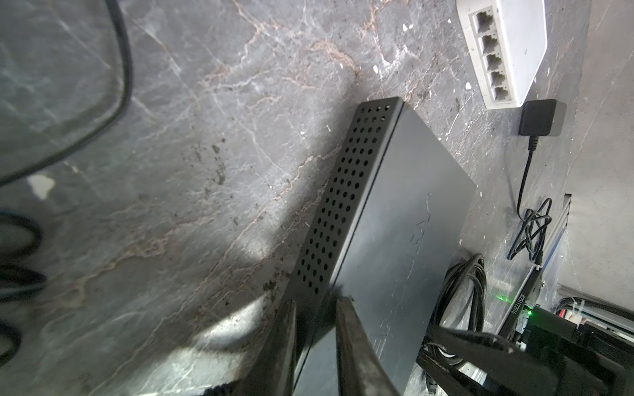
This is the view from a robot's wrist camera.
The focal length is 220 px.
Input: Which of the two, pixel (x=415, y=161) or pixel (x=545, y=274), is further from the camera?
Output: pixel (x=545, y=274)
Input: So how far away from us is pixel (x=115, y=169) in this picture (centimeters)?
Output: 6.7
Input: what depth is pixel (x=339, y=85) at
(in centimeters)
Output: 10.6
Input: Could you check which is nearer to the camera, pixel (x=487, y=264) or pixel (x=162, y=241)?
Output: pixel (x=162, y=241)
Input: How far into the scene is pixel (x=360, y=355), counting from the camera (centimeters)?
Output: 6.8
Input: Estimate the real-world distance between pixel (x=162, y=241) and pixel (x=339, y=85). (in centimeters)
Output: 9.5
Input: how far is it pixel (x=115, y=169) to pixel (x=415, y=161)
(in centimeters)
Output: 11.7
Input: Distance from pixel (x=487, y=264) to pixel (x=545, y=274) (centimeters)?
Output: 35.3
